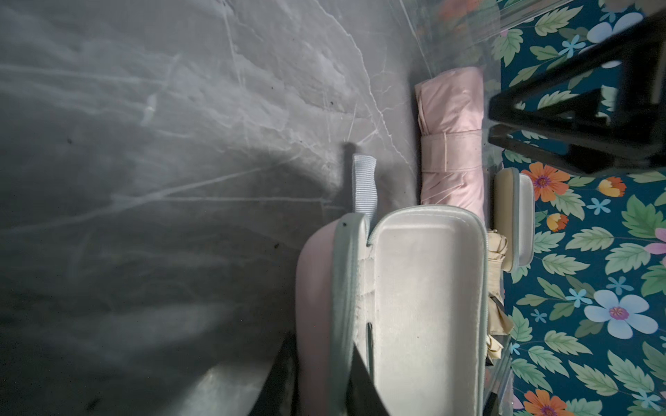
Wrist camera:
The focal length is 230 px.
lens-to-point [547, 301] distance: 55.5 cm
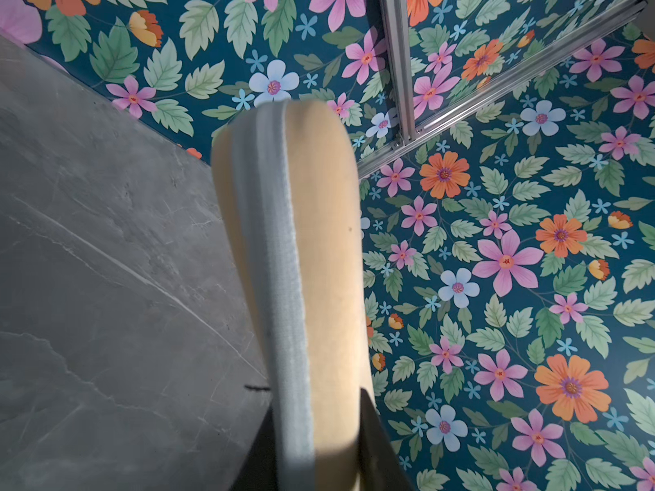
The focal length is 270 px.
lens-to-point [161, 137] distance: 42.4 cm
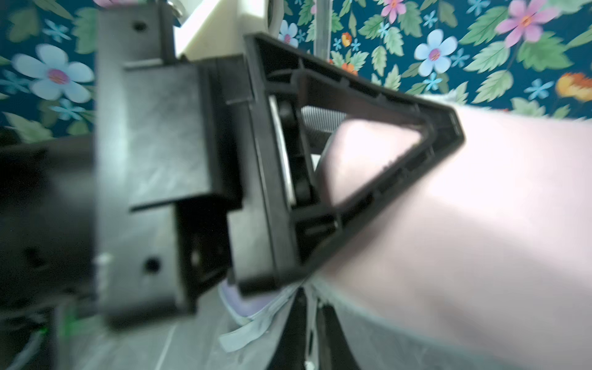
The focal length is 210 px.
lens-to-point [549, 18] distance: 33.1 cm
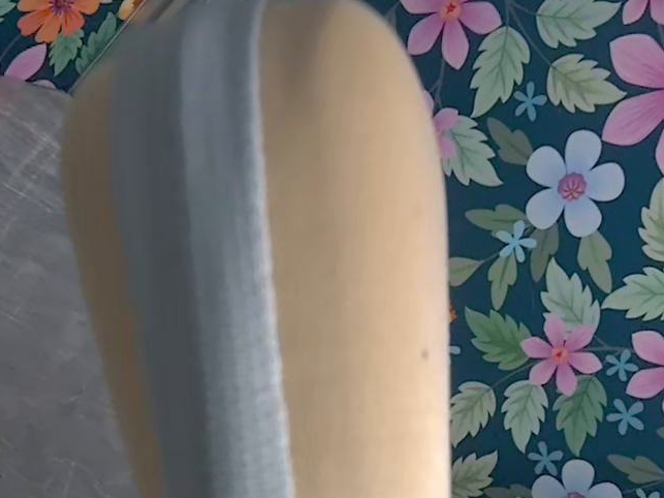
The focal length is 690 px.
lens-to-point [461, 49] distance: 69.2 cm
